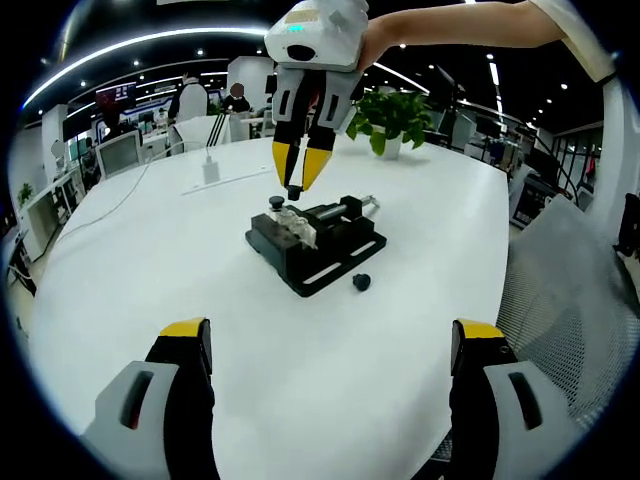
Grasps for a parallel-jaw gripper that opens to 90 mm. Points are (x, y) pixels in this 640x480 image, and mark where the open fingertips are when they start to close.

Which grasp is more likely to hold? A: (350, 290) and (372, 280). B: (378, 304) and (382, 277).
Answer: A

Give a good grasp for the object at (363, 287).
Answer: [[343, 290], [377, 278]]

